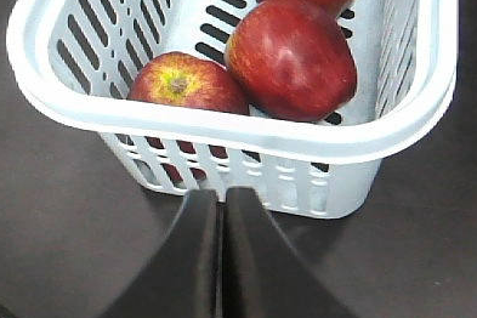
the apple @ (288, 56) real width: 2.6 inches.
